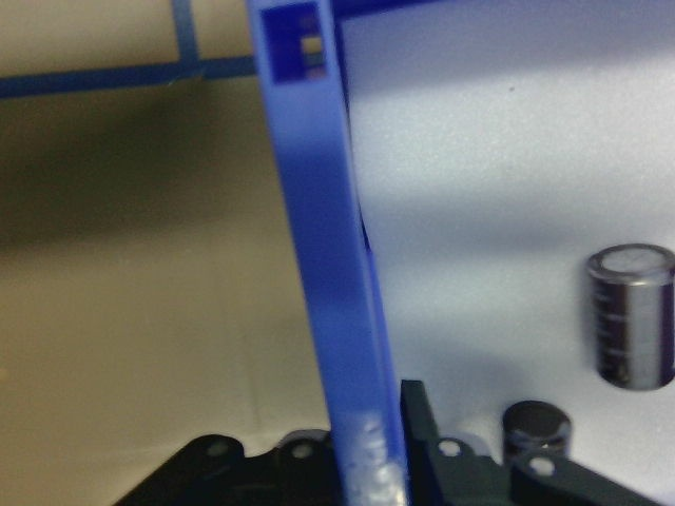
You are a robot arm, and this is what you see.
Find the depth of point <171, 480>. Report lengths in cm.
~10.1 cm.
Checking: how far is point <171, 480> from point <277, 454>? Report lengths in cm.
~2.3 cm.
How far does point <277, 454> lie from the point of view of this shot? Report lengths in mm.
~110 mm.
